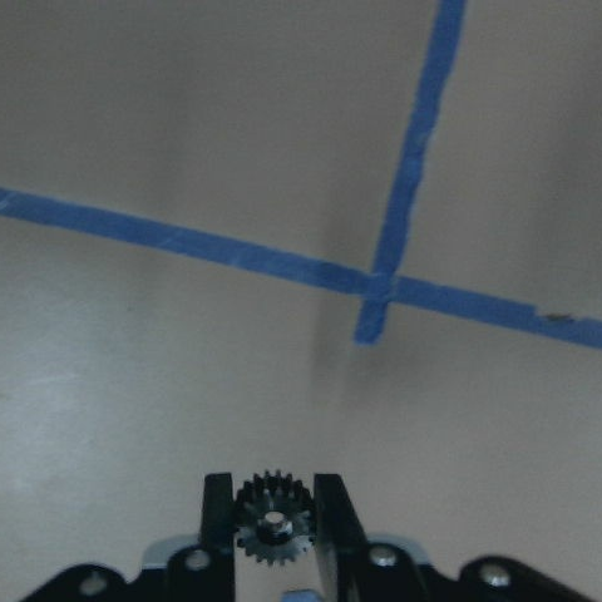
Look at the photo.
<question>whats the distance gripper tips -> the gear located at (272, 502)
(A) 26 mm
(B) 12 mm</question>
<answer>(B) 12 mm</answer>
